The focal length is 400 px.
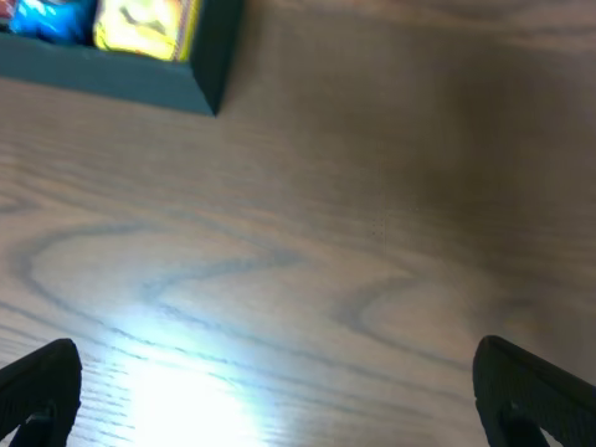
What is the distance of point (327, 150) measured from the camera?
0.288 meters

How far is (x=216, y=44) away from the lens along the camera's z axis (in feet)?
0.827

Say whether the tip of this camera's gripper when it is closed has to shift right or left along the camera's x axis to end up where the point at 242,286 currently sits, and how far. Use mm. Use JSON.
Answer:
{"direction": "left", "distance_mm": 32}

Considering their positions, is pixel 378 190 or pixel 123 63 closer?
pixel 123 63

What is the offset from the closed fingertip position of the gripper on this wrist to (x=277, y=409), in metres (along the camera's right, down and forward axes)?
(-0.007, 0.092, 0.178)

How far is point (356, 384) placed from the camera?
0.275 metres

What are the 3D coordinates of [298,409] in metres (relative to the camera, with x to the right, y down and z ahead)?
(0.000, 0.126, 0.273)

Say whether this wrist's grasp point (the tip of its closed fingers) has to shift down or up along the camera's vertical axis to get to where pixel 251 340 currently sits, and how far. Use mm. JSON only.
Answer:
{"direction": "down", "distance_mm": 46}

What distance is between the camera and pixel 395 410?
27.5 centimetres

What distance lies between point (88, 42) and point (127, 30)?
5.9 centimetres

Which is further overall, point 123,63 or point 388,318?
point 388,318

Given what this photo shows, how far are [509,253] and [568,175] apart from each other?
0.227ft

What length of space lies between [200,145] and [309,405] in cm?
19.6

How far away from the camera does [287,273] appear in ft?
0.919

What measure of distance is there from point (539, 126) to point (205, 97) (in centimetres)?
23.3

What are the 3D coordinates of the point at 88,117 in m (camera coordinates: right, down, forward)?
(-0.154, -0.078, 0.285)

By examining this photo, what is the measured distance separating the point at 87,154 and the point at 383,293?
23.3 centimetres

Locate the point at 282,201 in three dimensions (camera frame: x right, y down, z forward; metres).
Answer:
(-0.011, -0.015, 0.284)

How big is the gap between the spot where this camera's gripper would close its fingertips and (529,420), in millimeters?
54

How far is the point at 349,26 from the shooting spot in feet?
0.971

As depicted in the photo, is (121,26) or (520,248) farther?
(520,248)

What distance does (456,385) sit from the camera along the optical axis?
277 millimetres

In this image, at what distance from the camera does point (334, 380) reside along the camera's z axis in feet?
0.903

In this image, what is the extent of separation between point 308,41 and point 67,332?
0.271 meters

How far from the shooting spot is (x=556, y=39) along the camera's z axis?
0.983 feet
